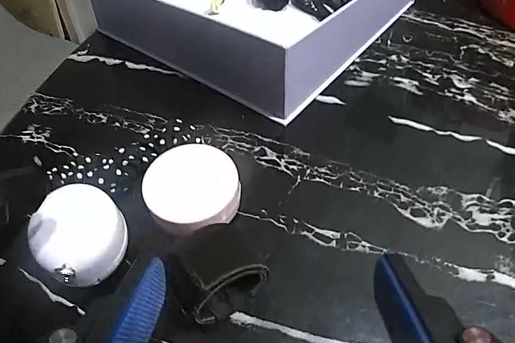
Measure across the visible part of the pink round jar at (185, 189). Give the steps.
Physical span ≈ 5.1 cm
Edges: (143, 202), (238, 173)
Span in pixels = sqrt((238 - 143)^2 + (202 - 173)^2) = 99 px
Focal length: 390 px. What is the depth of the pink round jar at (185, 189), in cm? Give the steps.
Distance = focal length * physical span / span in pixels = 390 * 5.1 / 99 = 20.1 cm
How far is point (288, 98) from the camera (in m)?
0.240
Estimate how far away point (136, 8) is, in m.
0.275
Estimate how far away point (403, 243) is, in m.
0.195
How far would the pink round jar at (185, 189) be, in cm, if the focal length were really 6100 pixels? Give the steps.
Distance = focal length * physical span / span in pixels = 6100 * 5.1 / 99 = 314.2 cm
